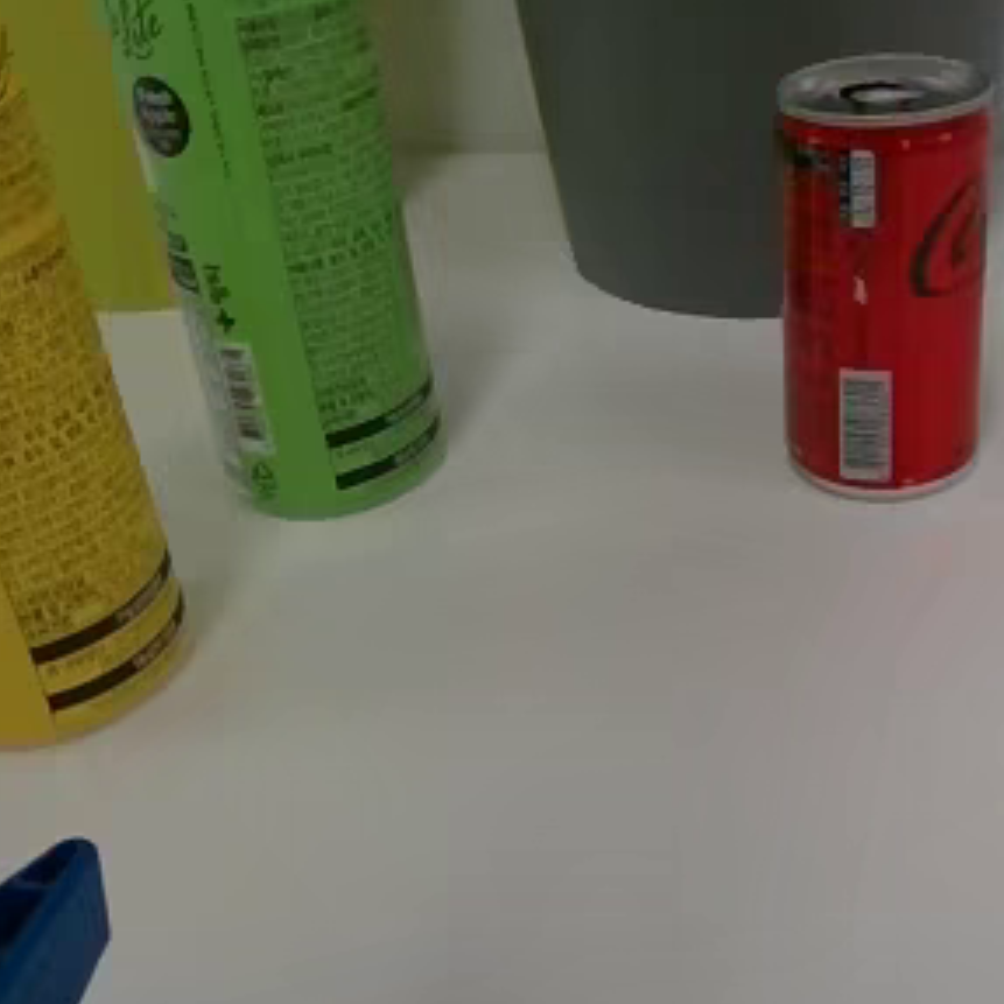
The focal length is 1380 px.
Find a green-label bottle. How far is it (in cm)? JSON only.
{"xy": [246, 64], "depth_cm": 31.9}
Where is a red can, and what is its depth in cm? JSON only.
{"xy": [886, 190], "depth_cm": 32.0}
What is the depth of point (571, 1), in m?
0.43
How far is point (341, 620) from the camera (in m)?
0.34
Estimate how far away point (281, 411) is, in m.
0.36
